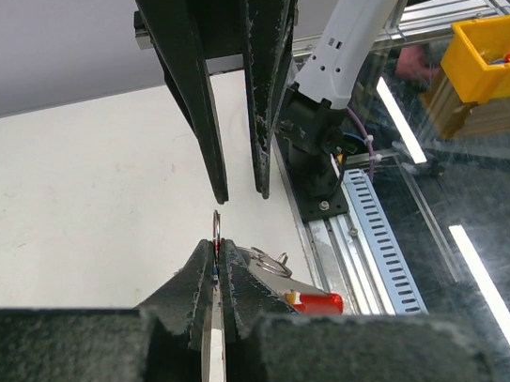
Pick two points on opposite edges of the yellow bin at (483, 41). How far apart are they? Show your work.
Real size ≈ 13.5 cm
Edge pixels: (480, 19), (480, 102)
Apparent size = 102 - 19 = 83 px
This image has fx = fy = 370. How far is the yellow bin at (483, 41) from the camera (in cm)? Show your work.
Depth = focal length * real size / apparent size = 370 * 13.5 / 83 = 60.2 cm
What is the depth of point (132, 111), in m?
0.682
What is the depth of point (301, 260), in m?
0.502
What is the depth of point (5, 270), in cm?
54.1
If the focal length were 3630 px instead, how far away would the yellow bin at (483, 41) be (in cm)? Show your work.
Depth = focal length * real size / apparent size = 3630 * 13.5 / 83 = 590.4 cm
